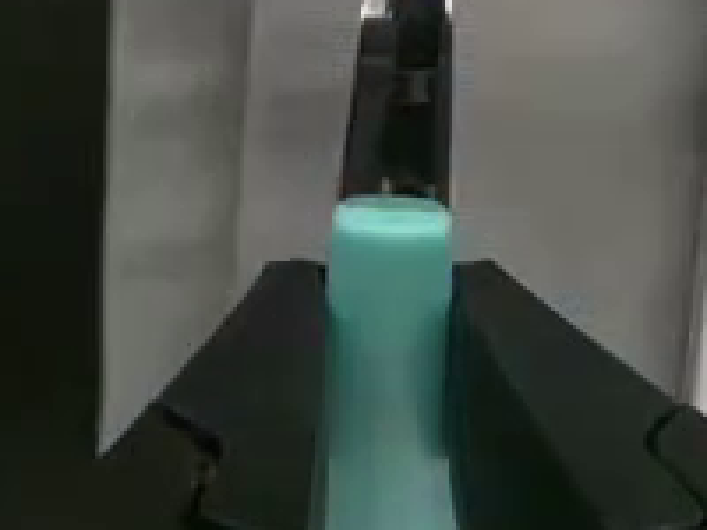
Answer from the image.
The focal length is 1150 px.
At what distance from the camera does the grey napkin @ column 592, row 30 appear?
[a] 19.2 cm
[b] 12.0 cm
[b] 12.0 cm
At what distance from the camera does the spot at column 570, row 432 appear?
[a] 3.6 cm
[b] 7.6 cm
[b] 7.6 cm
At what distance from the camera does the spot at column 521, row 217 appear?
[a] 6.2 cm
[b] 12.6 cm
[b] 12.6 cm
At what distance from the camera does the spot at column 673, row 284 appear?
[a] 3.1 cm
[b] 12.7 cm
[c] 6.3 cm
[b] 12.7 cm
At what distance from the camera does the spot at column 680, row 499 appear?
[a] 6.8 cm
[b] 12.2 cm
[a] 6.8 cm
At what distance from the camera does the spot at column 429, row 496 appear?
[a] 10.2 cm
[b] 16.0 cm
[a] 10.2 cm
